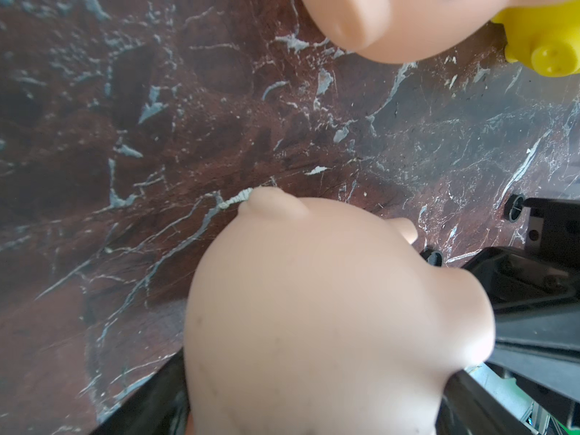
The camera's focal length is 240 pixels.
Which of the bright yellow plastic pig or the peach rounded plastic piggy bank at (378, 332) could a straight wire from the camera reach only using the longer length?
the bright yellow plastic pig

If the bright yellow plastic pig and the peach rounded plastic piggy bank were both pushed leftward across the camera's view, which of the bright yellow plastic pig or the peach rounded plastic piggy bank would be in the lead?
the peach rounded plastic piggy bank

Suppose someone rolled the bright yellow plastic pig directly at the peach rounded plastic piggy bank. Would it head toward the right or left of the photo?
left

Starting a slow downward pan at the top of the picture, which would a viewer see before the other: the peach rounded plastic piggy bank or the bright yellow plastic pig?
the bright yellow plastic pig

Trimming the image upward from its lower edge, which of the bright yellow plastic pig or the peach rounded plastic piggy bank is the first to be trimmed off?
the peach rounded plastic piggy bank

